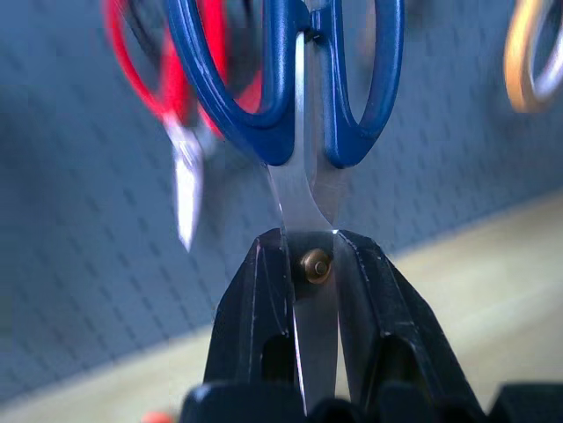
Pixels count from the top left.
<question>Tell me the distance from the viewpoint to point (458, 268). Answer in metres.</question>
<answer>Looks like 0.339 metres.</answer>
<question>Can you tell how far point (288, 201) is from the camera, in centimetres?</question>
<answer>Approximately 10.0 centimetres.</answer>
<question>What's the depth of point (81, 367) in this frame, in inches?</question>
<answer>Roughly 12.2 inches.</answer>
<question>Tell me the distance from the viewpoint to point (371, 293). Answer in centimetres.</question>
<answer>Maybe 7.2 centimetres.</answer>
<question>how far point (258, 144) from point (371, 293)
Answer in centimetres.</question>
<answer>About 4.6 centimetres.</answer>
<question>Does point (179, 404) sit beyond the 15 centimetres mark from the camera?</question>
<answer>Yes</answer>
